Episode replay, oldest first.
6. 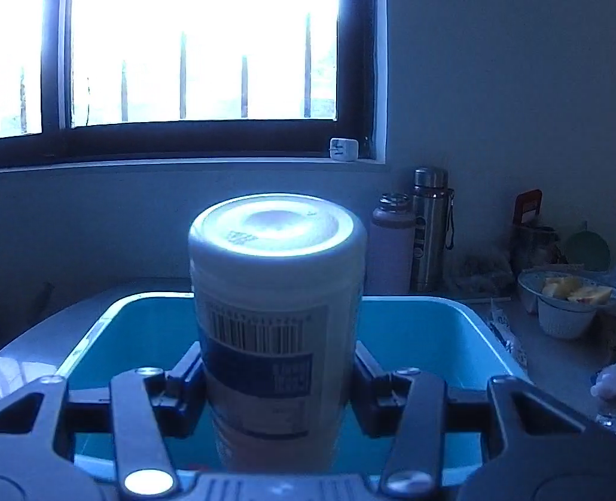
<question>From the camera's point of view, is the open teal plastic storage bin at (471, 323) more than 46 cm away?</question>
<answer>no</answer>
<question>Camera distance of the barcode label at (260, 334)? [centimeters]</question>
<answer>9.2 cm</answer>
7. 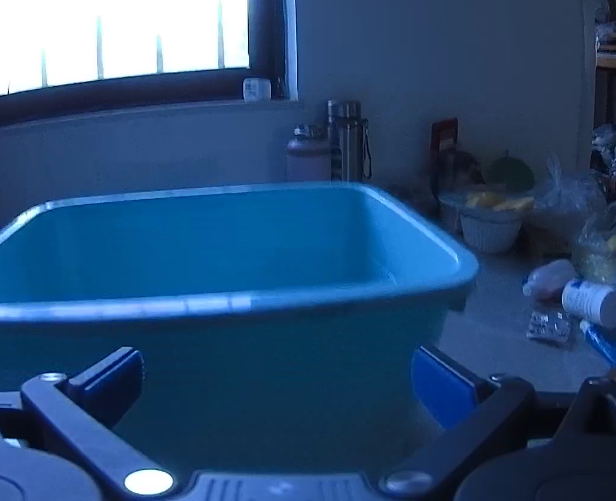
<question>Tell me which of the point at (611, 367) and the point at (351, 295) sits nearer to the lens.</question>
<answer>the point at (351, 295)</answer>
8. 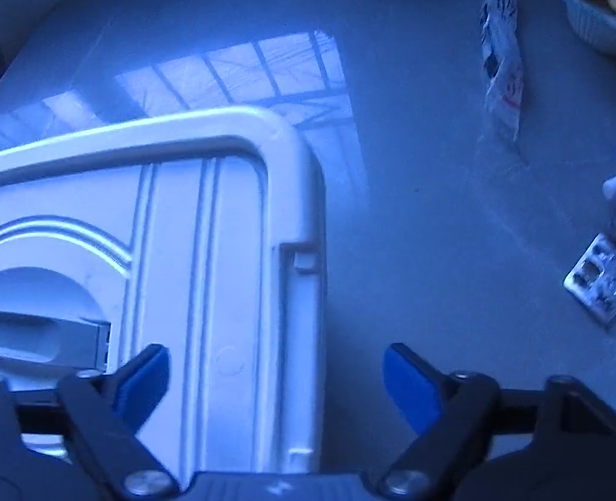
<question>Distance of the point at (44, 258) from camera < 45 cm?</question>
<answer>yes</answer>
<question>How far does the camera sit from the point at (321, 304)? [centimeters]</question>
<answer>19.2 cm</answer>
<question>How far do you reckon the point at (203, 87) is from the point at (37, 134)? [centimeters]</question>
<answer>25.3 cm</answer>
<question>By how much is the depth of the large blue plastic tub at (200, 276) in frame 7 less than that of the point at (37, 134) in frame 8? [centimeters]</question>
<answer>11.2 cm</answer>
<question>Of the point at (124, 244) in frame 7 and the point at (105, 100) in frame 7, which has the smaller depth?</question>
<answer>the point at (124, 244) in frame 7</answer>
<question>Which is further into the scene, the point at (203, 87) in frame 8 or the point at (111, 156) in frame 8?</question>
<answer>the point at (203, 87) in frame 8</answer>
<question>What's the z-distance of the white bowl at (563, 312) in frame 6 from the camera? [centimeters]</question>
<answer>63.1 cm</answer>
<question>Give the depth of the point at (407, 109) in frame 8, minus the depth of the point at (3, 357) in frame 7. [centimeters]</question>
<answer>20.7 cm</answer>
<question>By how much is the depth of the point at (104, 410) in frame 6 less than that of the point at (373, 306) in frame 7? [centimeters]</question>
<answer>11.7 cm</answer>
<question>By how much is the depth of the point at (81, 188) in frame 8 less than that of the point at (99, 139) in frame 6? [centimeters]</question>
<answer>70.2 cm</answer>
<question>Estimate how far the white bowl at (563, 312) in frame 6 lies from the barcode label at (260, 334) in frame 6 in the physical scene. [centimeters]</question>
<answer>68.9 cm</answer>
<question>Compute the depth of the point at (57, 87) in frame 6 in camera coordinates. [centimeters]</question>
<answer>84.4 cm</answer>
